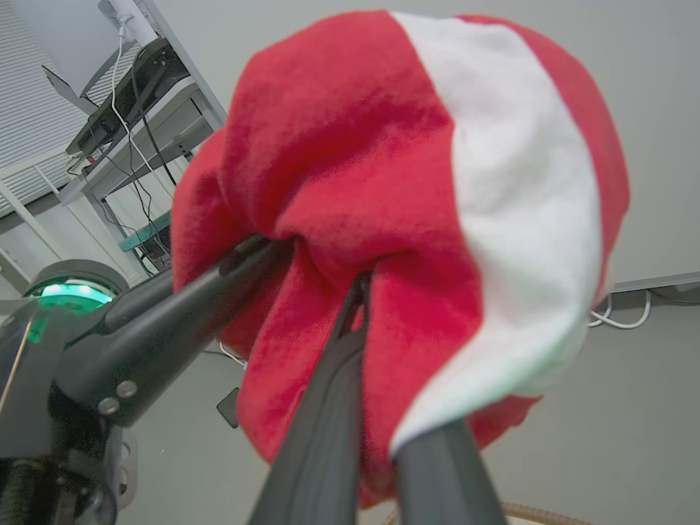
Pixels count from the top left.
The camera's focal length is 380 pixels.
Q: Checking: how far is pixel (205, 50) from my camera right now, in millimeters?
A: 732 millimeters from the camera.
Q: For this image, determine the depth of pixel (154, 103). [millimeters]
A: Depth: 1058 millimeters.
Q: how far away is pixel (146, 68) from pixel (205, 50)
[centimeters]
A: I get 37.8 centimeters.
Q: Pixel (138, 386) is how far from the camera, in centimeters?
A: Pixel (138, 386) sits about 11.0 centimeters away.
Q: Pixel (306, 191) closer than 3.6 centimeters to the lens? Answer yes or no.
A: no
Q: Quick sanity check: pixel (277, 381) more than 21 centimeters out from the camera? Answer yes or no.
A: no
